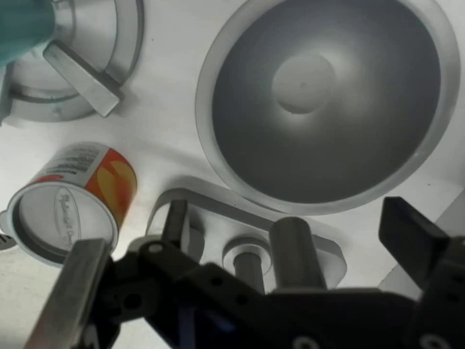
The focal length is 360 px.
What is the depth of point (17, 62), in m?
0.242
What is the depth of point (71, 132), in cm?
26.8
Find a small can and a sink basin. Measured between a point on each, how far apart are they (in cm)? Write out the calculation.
Small can: at (72, 199), depth ≈ 21.5 cm
Sink basin: at (323, 145), depth ≈ 26.6 cm
Difference across the image ≈ 17.0 cm
Depth difference = 26.6 - 21.5 = 5.1 cm
Total distance = sqrt(difference across the image^2 + depth difference^2) = sqrt(17.0^2 + 5.1^2) = 17.7 cm
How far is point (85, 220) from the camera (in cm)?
22.1
